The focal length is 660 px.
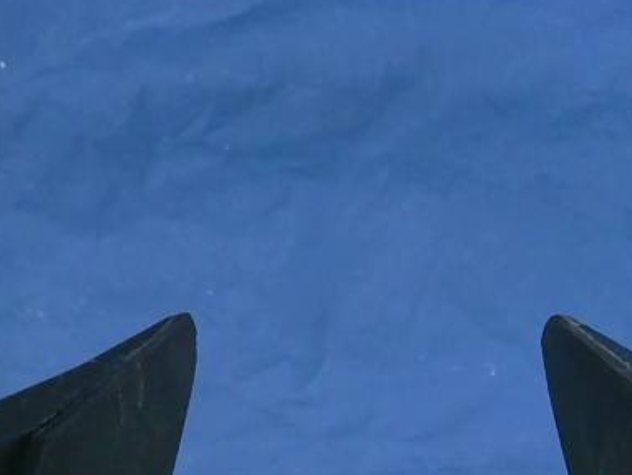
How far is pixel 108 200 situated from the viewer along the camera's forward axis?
0.999 ft

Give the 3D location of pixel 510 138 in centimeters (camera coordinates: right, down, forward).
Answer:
(8.4, -4.3, 27.9)

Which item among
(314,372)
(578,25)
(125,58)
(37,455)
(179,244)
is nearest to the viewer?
(37,455)

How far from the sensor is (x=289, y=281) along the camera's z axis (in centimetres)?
31.5

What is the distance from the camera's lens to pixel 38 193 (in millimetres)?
305

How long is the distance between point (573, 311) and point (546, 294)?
0.055 feet

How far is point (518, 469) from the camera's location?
33.9cm

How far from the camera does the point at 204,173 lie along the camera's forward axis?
296 millimetres

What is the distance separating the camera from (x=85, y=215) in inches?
12.14

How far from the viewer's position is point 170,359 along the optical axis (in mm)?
132

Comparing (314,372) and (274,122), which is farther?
(314,372)

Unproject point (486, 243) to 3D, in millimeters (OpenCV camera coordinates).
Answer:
(80, 3, 300)

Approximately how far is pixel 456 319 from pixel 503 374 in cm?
4.0

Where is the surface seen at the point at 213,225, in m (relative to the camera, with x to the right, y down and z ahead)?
(-0.047, -0.006, 0.306)

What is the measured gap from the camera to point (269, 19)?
0.881 feet

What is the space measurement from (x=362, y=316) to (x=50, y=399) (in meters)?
0.231

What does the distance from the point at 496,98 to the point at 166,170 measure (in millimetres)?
147

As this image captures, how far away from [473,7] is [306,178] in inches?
3.96

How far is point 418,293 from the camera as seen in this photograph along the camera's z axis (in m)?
0.312

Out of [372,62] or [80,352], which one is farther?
[80,352]

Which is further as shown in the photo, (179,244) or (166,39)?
(179,244)

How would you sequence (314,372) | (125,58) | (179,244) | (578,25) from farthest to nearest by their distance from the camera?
1. (314,372)
2. (179,244)
3. (125,58)
4. (578,25)

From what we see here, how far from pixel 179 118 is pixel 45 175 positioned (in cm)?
6.8
